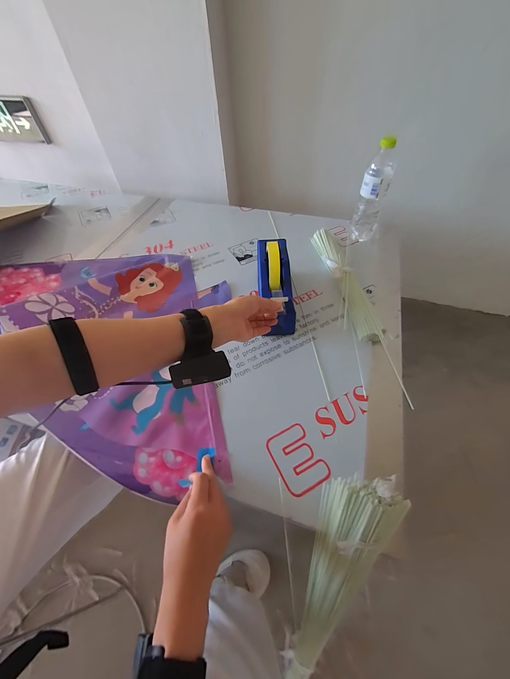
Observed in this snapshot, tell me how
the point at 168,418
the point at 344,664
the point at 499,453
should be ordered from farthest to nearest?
the point at 499,453 > the point at 344,664 > the point at 168,418

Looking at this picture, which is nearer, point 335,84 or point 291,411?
point 291,411

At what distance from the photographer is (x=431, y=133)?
846 millimetres

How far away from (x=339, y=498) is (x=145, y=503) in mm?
708

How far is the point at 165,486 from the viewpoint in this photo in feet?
1.279

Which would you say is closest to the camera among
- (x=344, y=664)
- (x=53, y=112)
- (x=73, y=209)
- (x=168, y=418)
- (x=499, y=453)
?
(x=168, y=418)

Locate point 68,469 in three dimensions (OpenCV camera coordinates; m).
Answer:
(-0.325, 0.226, 0.455)

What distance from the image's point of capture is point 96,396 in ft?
1.558

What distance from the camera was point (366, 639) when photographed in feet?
2.006

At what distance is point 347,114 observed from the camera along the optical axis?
73.8 centimetres

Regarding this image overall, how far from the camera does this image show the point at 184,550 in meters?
0.293

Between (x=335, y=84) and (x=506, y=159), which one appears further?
(x=506, y=159)

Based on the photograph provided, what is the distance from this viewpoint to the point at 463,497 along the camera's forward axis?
78.0cm

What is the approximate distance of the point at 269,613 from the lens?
0.647 metres

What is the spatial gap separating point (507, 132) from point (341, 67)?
2.075 ft

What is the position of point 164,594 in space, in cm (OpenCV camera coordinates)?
(-9.6, 26.9, 27.6)

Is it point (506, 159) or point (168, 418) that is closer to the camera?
point (168, 418)

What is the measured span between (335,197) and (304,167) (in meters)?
0.167

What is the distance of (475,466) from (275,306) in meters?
0.890

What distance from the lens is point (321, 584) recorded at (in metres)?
0.369

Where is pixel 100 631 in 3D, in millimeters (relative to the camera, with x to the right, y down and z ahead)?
(-379, 718, 643)

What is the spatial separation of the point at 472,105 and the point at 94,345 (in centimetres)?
118.9

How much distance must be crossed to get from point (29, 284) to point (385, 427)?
2.918 feet
